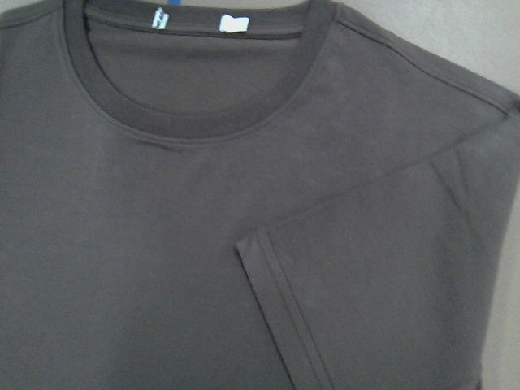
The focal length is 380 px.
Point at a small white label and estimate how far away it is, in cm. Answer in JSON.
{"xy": [230, 24], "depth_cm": 26.2}
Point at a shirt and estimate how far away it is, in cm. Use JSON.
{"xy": [264, 205], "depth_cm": 24.5}
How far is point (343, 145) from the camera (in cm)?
24.6
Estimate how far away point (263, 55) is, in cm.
25.8
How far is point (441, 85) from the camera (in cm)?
24.5
